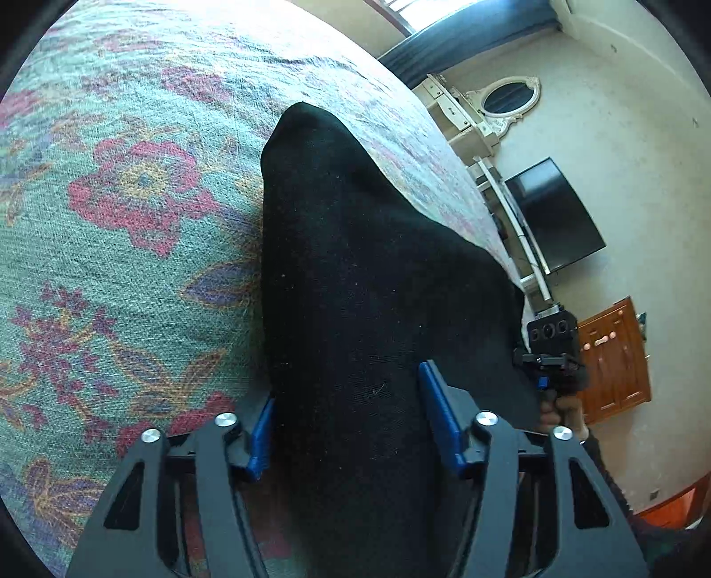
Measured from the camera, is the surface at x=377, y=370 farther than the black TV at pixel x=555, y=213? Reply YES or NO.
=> NO
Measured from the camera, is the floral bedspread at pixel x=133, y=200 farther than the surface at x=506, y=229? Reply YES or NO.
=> NO
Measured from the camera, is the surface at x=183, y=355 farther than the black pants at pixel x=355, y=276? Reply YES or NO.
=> NO
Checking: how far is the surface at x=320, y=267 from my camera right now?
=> I'd estimate 11.0 cm.
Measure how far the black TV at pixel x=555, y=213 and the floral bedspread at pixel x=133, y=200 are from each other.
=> Approximately 217.9 cm.
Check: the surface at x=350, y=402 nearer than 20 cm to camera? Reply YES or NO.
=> YES
